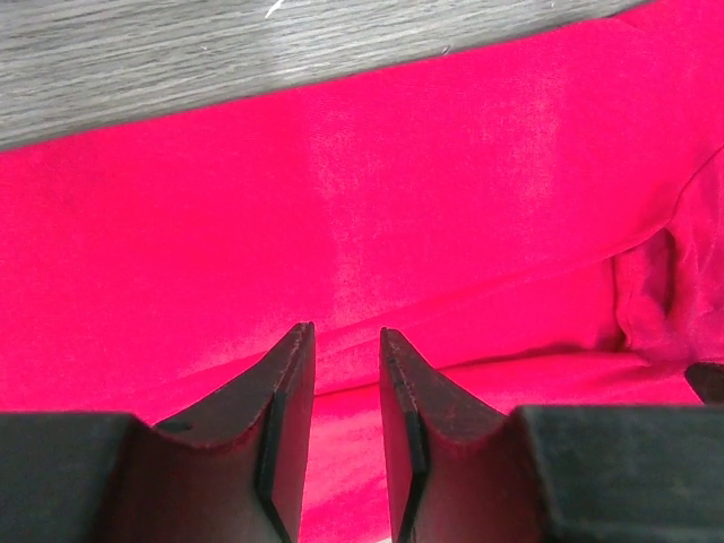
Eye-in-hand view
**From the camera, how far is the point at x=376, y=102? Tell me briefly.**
18.2 cm.

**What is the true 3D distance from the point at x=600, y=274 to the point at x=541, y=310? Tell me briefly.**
Roughly 3.4 cm.

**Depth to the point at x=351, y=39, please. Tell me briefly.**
Around 17.5 cm.

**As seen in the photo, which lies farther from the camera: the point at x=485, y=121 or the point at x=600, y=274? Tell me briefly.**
the point at x=600, y=274

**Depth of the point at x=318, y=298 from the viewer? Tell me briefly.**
20.4 cm, roughly.

